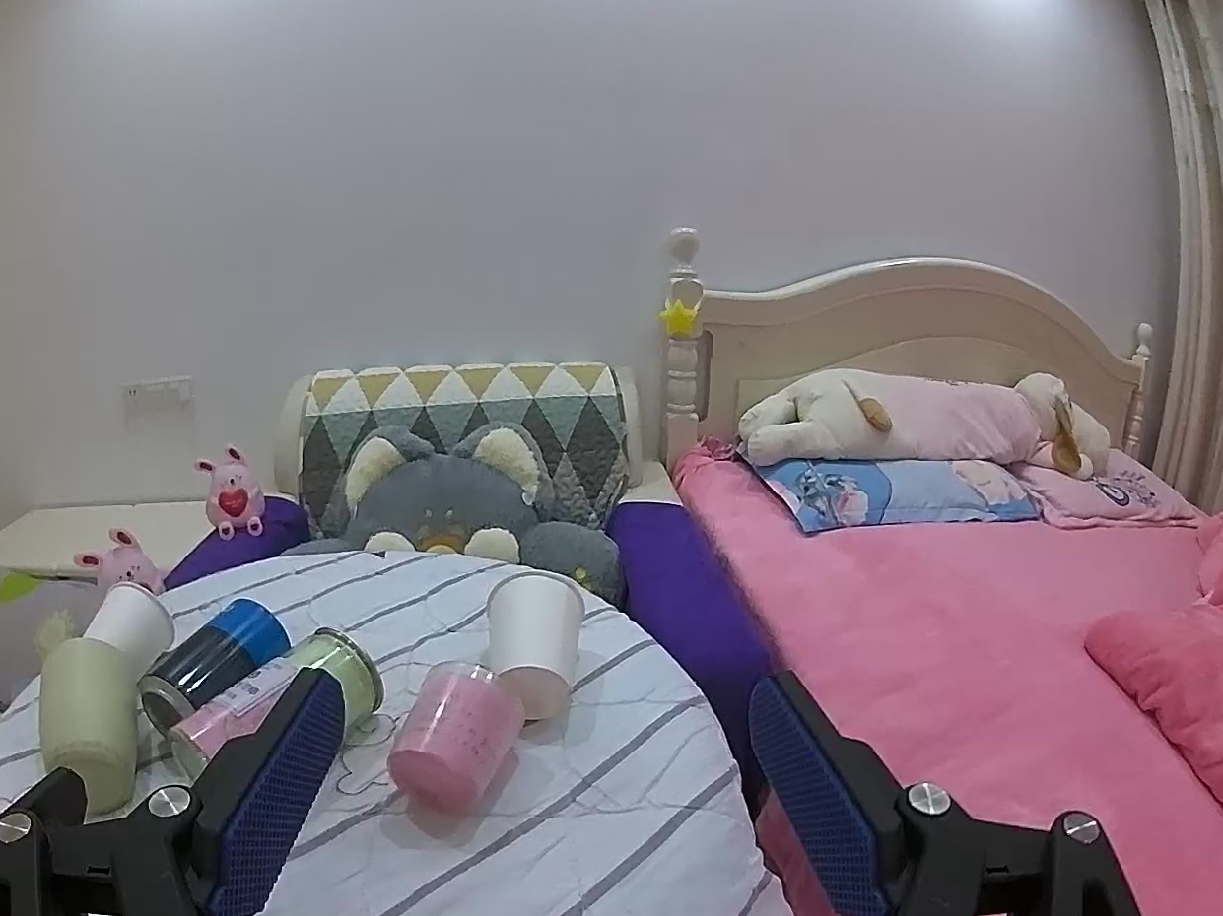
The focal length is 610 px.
**which way must the blue-capped dark can at x=244, y=636 travel sideways to end up centred in the photo?
1: left
2: right**
2: right

**in this photo, which way does the pink cup at x=452, y=744 have to slide to end up at the blue-capped dark can at x=244, y=636: right or left?
1: left
2: right**
1: left

**Would the white paper cup at x=534, y=610 turn out narrow enough for fingers spreading to 40 mm?
1: Yes
2: No**
2: No

**The white paper cup at x=534, y=610 is the destination. Which way should the blue-capped dark can at x=244, y=636 be pushed: left or right?
1: right
2: left**
1: right

